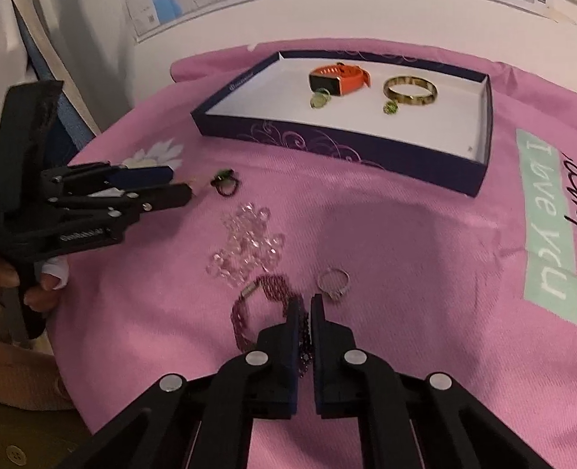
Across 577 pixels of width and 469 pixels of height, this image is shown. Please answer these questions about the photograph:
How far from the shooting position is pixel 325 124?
0.250 meters

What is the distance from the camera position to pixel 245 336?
0.140 metres

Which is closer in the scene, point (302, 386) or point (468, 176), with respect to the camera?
point (302, 386)

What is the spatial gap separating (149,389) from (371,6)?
46.5cm

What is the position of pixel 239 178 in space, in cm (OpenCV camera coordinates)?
(-4.2, -4.8, 22.9)

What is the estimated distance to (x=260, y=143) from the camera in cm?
25.8

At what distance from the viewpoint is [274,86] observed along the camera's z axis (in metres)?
0.332

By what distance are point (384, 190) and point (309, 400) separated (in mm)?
145

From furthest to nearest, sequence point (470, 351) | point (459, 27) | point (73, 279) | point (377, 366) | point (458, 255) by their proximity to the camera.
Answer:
point (459, 27) > point (73, 279) > point (458, 255) > point (470, 351) > point (377, 366)

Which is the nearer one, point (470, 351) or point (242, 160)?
point (470, 351)

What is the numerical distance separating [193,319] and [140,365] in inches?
1.90

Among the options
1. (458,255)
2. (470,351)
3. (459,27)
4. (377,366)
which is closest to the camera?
(377,366)

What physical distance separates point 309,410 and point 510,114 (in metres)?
0.338

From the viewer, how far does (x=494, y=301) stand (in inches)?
4.57

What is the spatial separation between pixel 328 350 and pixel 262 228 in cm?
11.6

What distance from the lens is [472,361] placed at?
0.102 m

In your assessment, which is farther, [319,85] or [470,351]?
[319,85]

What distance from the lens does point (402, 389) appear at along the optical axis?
0.196 ft

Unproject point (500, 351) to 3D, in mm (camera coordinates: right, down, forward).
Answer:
(106, 59, 99)

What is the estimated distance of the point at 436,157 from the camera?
15.9 centimetres

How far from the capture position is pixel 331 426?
10.1 centimetres

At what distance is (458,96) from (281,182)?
0.229m

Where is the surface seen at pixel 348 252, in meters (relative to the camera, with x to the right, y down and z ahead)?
(0.035, 0.011, 0.161)
